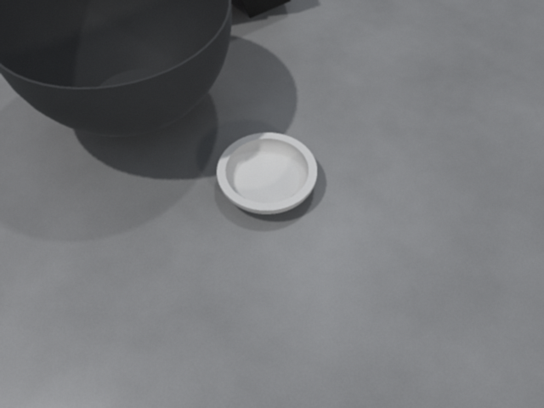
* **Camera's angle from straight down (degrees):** 35
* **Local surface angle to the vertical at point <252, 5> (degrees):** 0
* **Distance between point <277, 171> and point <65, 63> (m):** 0.150
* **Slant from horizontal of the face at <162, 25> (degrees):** 54
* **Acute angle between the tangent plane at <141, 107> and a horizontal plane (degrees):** 81
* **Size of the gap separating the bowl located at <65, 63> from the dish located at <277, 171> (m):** 0.029
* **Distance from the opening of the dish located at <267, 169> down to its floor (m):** 0.008
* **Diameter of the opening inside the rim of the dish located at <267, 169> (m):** 0.045
